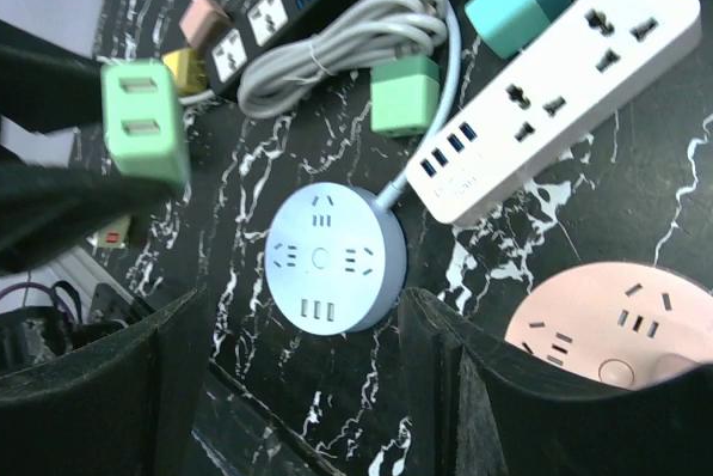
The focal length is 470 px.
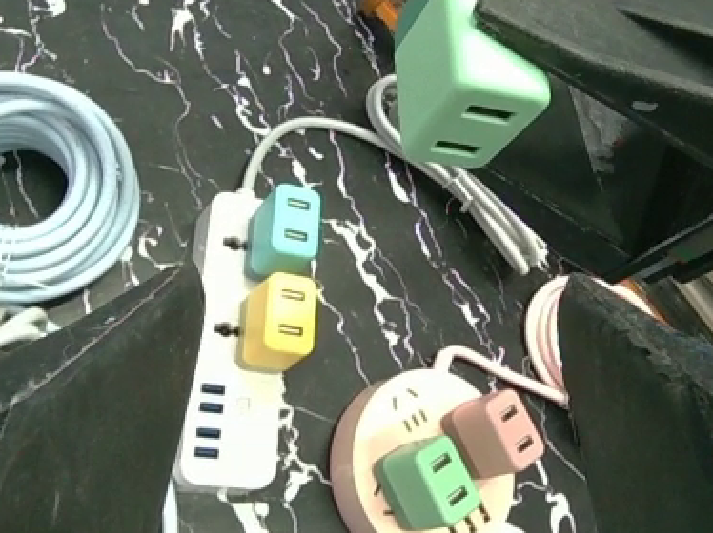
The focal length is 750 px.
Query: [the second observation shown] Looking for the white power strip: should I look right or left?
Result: left
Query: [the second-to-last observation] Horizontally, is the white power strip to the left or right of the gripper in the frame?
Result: right
